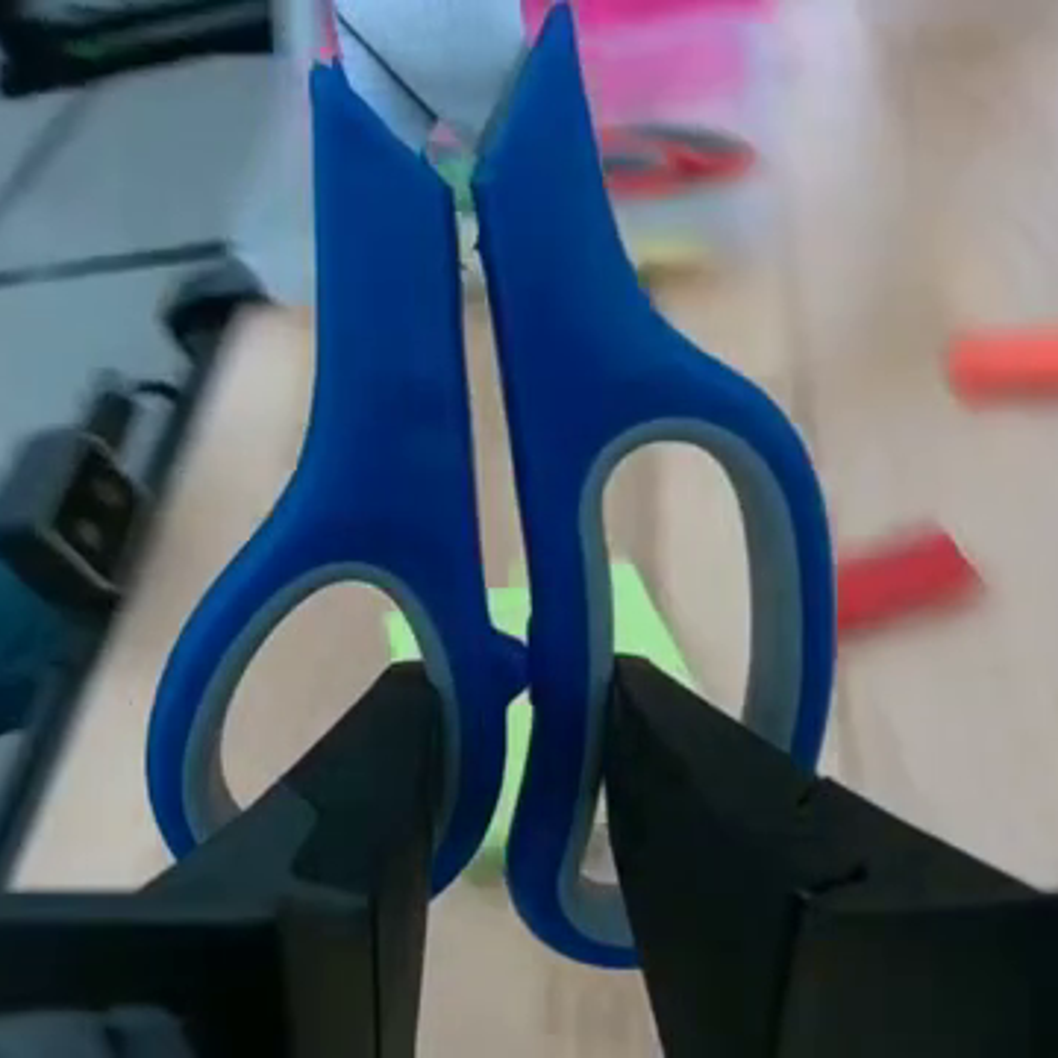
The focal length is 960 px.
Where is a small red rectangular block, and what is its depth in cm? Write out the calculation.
Location: (906, 574)
Edges: (891, 543), (911, 614)
Apparent span = √((911 - 891)² + (614 - 543)²) = 74 px
True span ≈ 2.1 cm
Depth = focal length × true span / apparent span = 960 × 2.1 / 74 = 27.2 cm
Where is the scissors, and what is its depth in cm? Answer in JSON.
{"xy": [612, 386], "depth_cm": 9.3}
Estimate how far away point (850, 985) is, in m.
0.05
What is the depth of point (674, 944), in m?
0.08
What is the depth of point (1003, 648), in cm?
24.1
